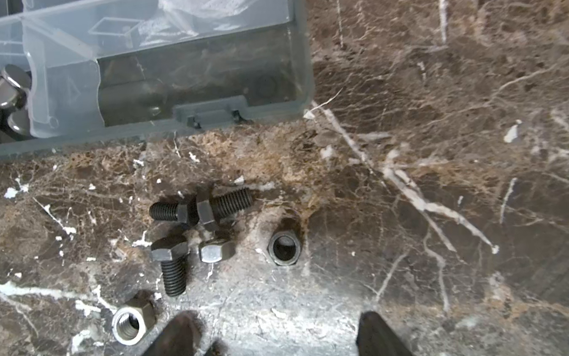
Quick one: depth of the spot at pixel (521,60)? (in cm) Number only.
18.1

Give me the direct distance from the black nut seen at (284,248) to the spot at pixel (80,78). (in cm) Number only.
17.0

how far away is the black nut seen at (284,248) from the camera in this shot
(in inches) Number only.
7.5

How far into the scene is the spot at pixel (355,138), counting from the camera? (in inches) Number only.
7.4

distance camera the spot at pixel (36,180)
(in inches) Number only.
8.2

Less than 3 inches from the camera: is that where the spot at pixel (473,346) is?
nope

